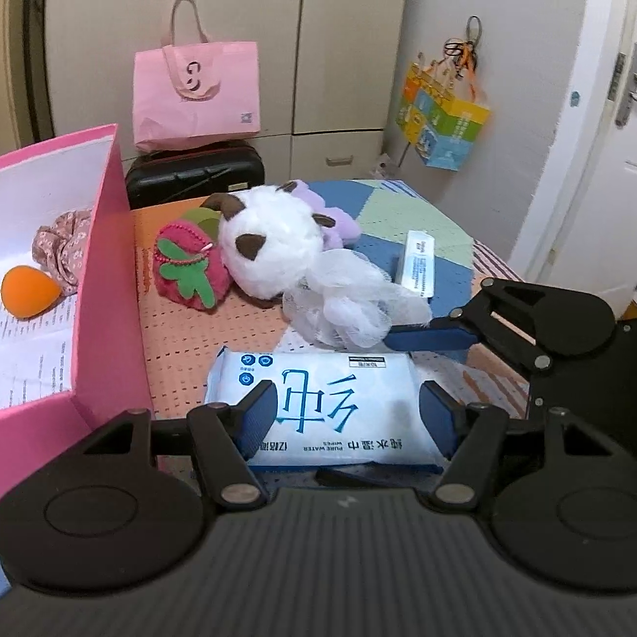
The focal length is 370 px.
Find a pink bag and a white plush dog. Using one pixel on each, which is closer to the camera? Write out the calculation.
Pink bag: at (195, 93), depth: about 72.7 cm
White plush dog: at (268, 231), depth: about 23.3 cm
Comparison: 23.3 < 72.7
Answer: white plush dog
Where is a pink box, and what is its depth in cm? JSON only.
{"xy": [42, 429], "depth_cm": 7.1}
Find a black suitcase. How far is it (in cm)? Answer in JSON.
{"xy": [225, 166], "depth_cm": 80.2}
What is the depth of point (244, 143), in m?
0.881
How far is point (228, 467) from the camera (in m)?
0.070
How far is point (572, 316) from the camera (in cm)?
15.2
